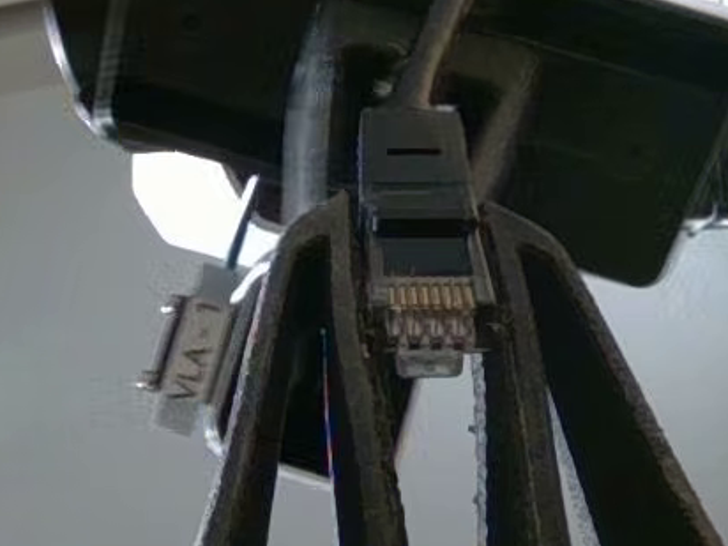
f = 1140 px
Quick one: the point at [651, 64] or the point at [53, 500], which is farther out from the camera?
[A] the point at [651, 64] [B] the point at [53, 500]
[B] the point at [53, 500]

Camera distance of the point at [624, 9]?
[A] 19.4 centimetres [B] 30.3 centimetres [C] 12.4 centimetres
[A] 19.4 centimetres

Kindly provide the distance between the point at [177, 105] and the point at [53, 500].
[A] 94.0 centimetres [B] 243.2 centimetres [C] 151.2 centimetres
[B] 243.2 centimetres

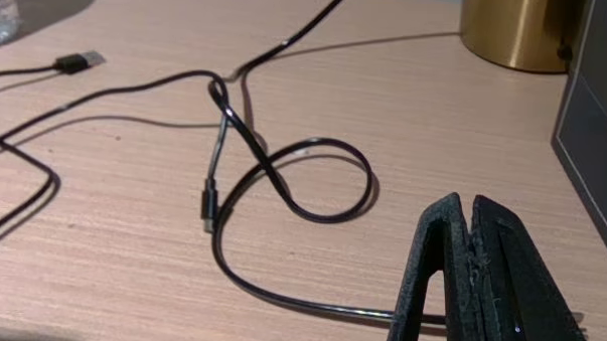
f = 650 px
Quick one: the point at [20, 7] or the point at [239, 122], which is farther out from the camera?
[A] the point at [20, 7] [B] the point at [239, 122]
[A] the point at [20, 7]

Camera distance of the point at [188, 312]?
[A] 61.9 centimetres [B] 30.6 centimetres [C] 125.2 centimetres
[B] 30.6 centimetres

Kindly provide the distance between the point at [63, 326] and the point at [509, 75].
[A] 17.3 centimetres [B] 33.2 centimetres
[B] 33.2 centimetres

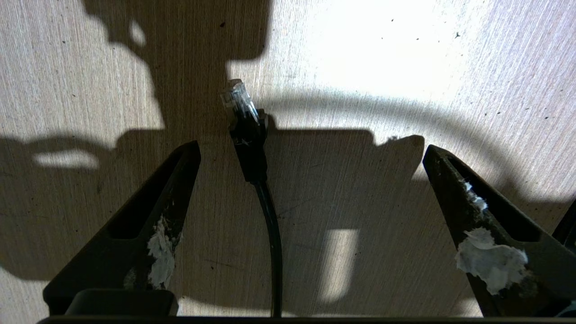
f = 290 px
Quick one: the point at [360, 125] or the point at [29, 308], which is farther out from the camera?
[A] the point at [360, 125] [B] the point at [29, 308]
[B] the point at [29, 308]

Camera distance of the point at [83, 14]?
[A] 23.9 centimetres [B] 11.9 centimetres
[B] 11.9 centimetres

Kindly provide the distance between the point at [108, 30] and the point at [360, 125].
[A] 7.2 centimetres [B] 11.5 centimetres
[B] 11.5 centimetres

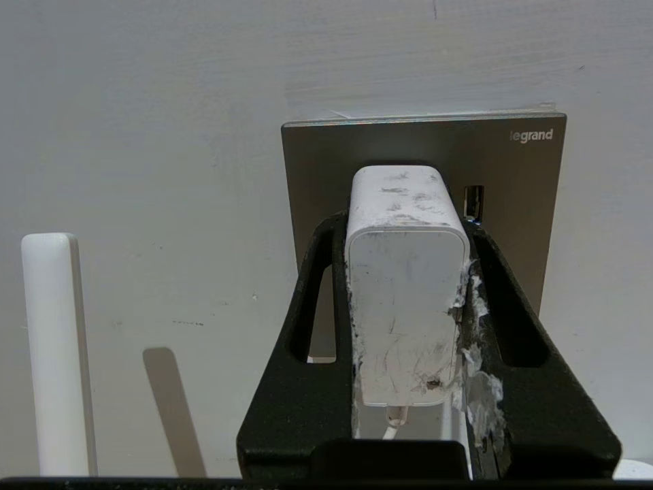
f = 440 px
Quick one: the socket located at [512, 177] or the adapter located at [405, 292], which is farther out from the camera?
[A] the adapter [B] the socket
[B] the socket

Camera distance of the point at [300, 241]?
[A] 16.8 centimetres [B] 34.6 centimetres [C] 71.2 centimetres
[A] 16.8 centimetres

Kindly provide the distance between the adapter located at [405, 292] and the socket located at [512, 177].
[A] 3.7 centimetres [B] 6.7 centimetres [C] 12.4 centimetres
[B] 6.7 centimetres

